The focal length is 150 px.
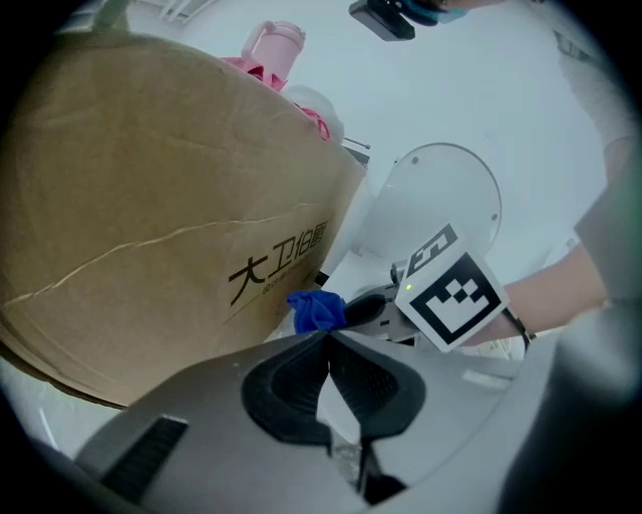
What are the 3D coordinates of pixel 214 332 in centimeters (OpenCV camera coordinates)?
(-17.3, 12.3, 19.6)

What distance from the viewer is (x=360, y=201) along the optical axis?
2.131 feet

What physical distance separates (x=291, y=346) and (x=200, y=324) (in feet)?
0.558

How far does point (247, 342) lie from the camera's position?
13.96 inches

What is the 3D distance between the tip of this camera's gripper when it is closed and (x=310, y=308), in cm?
7.1

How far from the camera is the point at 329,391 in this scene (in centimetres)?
14.9

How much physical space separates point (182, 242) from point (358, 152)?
2.278 ft

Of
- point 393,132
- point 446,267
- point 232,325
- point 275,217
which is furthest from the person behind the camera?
point 393,132

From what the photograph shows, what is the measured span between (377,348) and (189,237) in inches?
6.48

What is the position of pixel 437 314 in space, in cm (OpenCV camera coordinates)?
(8.3, 4.2, 9.0)

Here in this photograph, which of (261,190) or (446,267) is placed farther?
(261,190)

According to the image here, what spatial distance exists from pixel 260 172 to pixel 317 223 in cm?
26.4

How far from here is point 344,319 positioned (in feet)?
0.620

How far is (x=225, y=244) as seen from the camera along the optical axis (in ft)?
0.494

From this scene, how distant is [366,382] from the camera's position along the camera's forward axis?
68 millimetres

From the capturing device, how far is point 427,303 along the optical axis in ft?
0.302

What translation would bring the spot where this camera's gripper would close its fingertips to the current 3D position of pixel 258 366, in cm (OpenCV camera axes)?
(-3.9, 0.0, -5.0)

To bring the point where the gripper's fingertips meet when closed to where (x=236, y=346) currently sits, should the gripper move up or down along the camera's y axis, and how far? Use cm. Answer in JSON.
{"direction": "down", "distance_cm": 16.1}

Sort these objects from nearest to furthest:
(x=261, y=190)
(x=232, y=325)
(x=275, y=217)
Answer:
(x=261, y=190) < (x=275, y=217) < (x=232, y=325)

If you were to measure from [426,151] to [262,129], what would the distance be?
0.418 metres

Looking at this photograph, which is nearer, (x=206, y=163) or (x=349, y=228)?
(x=206, y=163)

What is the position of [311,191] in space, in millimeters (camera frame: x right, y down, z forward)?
(-22, -122, 270)

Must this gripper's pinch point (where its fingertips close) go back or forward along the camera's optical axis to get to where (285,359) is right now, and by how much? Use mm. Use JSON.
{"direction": "back", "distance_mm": 43}

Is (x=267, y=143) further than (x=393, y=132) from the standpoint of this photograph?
No

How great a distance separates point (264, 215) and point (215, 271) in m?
0.093

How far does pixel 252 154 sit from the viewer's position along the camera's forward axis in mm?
116

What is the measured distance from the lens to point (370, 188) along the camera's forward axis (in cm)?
61.3
